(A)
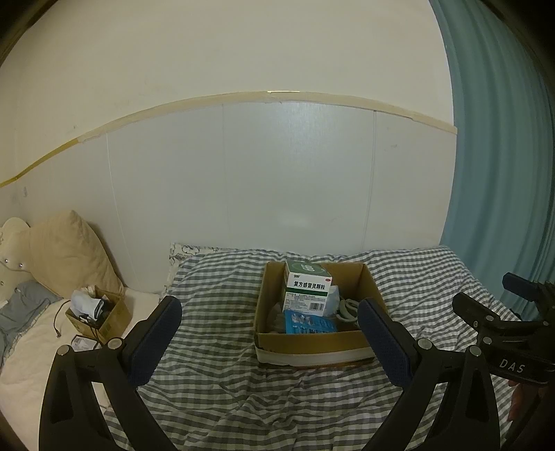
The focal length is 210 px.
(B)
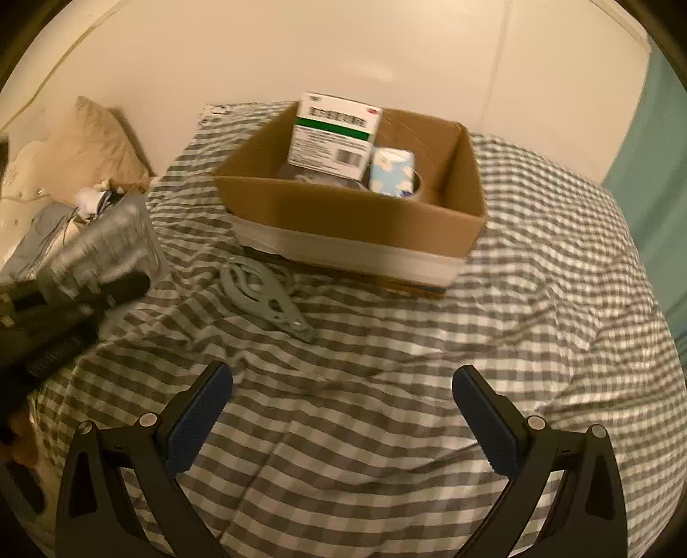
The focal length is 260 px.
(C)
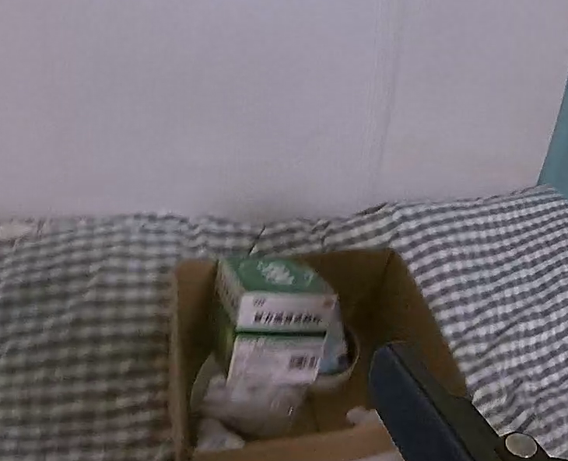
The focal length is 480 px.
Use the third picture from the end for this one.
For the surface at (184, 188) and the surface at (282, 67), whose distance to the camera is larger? The surface at (184, 188) is the more distant one.
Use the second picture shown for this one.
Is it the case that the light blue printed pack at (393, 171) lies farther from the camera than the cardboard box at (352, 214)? yes
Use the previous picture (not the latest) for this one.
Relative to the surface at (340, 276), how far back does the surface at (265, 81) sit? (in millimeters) Looks like 120 millimetres.
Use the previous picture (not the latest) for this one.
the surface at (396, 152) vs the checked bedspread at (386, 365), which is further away Looks like the surface at (396, 152).
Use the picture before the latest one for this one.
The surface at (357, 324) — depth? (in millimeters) Somewhere near 219 millimetres.
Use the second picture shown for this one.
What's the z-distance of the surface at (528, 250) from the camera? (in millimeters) 249 millimetres, roughly.
